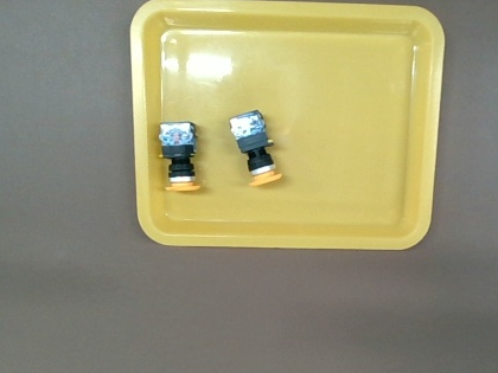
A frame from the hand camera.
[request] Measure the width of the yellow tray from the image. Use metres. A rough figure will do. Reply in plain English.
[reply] The real-world width of the yellow tray is close to 0.33 m.
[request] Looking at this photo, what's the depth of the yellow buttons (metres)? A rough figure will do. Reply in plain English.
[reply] In camera coordinates, the yellow buttons has a depth of 0.50 m.
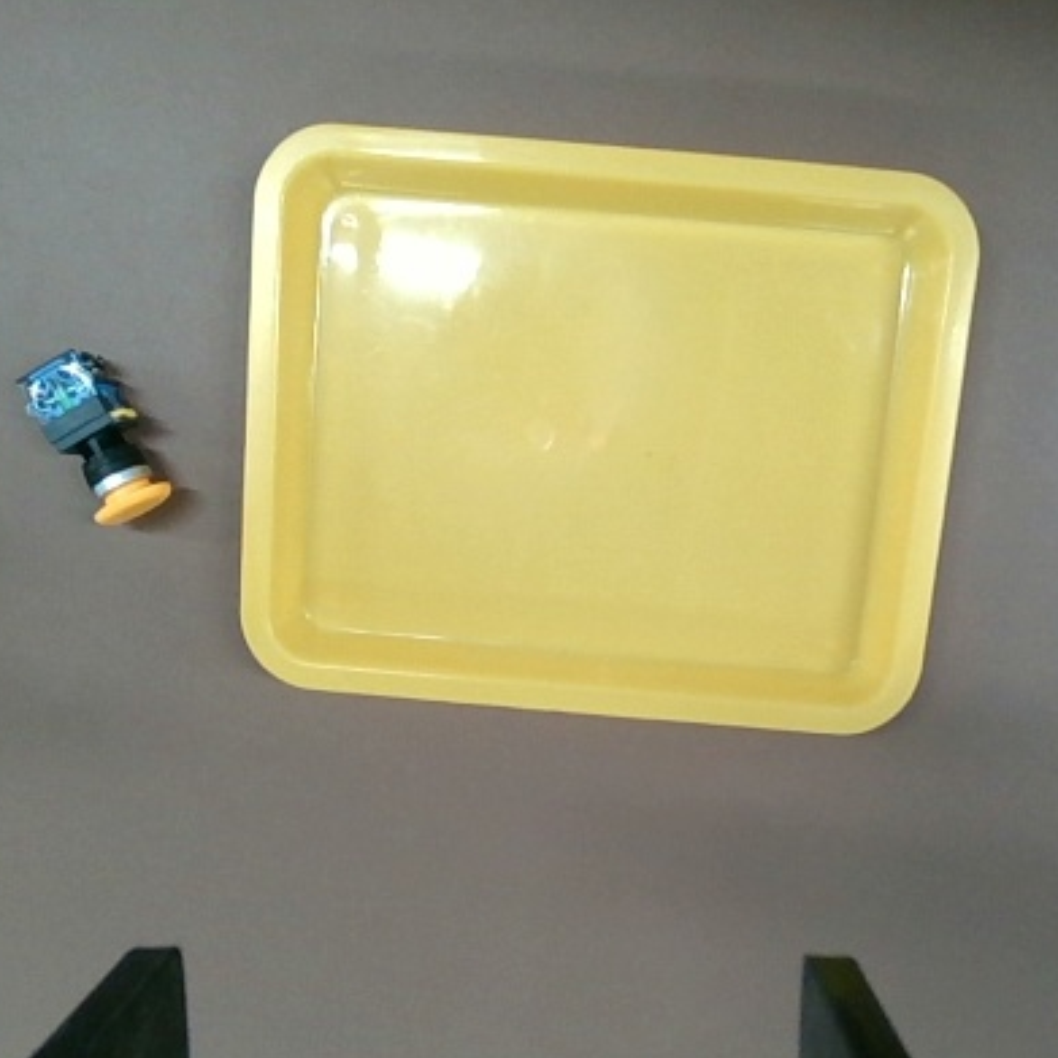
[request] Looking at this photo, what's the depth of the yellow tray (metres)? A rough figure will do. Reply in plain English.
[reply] In camera coordinates, the yellow tray has a depth of 0.50 m.
